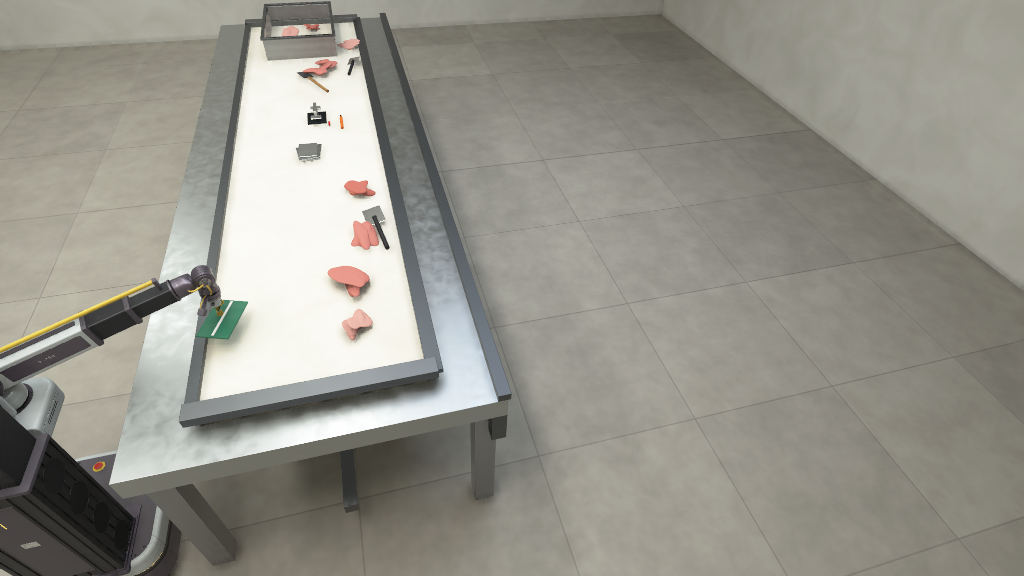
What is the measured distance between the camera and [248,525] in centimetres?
251.7

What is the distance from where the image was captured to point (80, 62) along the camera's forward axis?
19.180ft

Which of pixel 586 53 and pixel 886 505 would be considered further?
pixel 586 53

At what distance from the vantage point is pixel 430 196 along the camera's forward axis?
2898mm

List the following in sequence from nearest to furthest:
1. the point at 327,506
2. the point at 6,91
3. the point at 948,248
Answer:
the point at 327,506 → the point at 948,248 → the point at 6,91

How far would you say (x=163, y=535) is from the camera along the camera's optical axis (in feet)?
7.47

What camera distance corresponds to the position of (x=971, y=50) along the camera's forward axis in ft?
13.01

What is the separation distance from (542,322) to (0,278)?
3491mm

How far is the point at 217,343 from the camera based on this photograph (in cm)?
209.7

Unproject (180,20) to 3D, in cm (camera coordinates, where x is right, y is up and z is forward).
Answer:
(-373.4, 301.3, 622.9)

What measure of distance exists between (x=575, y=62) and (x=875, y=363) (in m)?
4.57

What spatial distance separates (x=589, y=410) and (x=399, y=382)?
1378 mm

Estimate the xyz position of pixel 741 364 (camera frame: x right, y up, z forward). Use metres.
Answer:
(1.374, -0.458, 3.310)

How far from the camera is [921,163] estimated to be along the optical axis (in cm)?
445.4

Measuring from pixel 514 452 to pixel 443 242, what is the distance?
3.709 feet

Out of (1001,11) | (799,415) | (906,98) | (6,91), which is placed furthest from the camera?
(6,91)

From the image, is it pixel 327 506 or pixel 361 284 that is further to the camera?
pixel 327 506

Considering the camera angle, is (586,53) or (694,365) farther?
(586,53)

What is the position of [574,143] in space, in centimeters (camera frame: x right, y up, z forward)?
(57.5, 132.9, 508.4)

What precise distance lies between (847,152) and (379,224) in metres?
4.59

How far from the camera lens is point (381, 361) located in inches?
81.49

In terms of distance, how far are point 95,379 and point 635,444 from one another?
2.96 m

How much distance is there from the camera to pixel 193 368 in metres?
1.98
